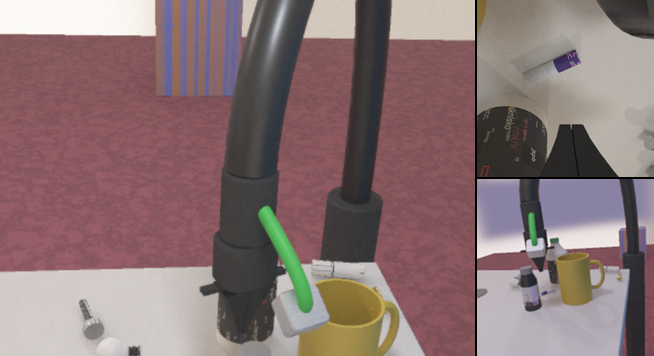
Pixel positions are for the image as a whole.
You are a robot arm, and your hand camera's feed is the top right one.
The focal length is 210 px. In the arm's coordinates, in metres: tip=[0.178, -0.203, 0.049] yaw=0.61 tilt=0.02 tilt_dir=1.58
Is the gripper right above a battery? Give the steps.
Battery: at (552, 68)
Where the gripper would land: (563, 65)
Error right in the picture: about -0.008 m
Error up in the picture: about -0.003 m
Picture right, in the arm's axes = (cos(yaw), sin(yaw)) = (cos(0.61), sin(0.61)) = (0.820, 0.573)
Picture up, in the arm's axes = (-sin(yaw), cos(yaw)) = (-0.573, 0.820)
Move = error right * picture right + error up * picture up = -0.008 * (0.820, 0.573) + (-0.003) * (-0.573, 0.820) = (-0.005, -0.007) m
Target = tip + move = (0.178, -0.203) + (-0.005, -0.007) = (0.173, -0.210) m
Distance to move = sqrt((-0.005)^2 + (-0.007)^2) = 0.009 m
Lined up (within 0.02 m)? 0.009 < 0.02, so yes
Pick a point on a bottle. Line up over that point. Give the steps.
Bottle: at (500, 154)
Where the gripper would land: (563, 65)
Error right in the picture: about -0.041 m
Error up in the picture: about -0.034 m
Picture right, in the arm's axes = (cos(yaw), sin(yaw)) = (cos(0.61), sin(0.61)) = (0.820, 0.573)
Picture up, in the arm's axes = (-sin(yaw), cos(yaw)) = (-0.573, 0.820)
Move = error right * picture right + error up * picture up = -0.041 * (0.820, 0.573) + (-0.034) * (-0.573, 0.820) = (-0.014, -0.051) m
Target = tip + move = (0.178, -0.203) + (-0.014, -0.051) = (0.164, -0.254) m
Distance to move = sqrt((-0.014)^2 + (-0.051)^2) = 0.053 m
Lined up already (within 0.02 m)? 0.053 >= 0.02, so no
